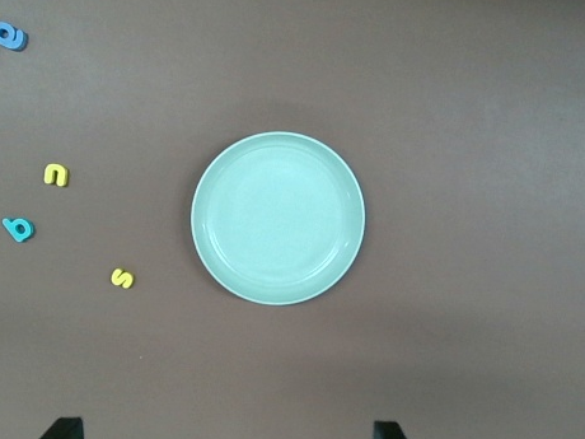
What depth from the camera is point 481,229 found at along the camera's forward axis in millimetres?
611

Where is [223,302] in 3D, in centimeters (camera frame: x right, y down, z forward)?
(-8.5, 10.1, 59.2)

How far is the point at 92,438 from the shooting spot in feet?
1.953

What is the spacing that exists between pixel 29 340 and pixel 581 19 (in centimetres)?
75.4

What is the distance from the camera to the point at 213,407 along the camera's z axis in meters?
0.605

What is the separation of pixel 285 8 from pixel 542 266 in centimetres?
43.7

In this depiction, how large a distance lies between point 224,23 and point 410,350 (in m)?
0.448

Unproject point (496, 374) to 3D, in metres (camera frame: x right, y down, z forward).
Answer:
(0.262, 0.200, 0.633)

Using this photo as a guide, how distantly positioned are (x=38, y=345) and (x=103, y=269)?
0.128 meters

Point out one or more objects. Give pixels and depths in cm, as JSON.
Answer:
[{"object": "green plate", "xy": [277, 218], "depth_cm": 58.2}]

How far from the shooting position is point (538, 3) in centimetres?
58.9

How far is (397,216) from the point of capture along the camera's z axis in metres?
0.600

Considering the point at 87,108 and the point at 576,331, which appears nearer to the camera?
the point at 87,108

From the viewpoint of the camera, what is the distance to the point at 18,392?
1.907ft

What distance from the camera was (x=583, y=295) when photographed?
632 millimetres

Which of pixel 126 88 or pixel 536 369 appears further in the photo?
pixel 536 369

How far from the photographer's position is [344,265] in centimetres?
58.0

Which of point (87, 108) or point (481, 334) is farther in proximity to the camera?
point (481, 334)
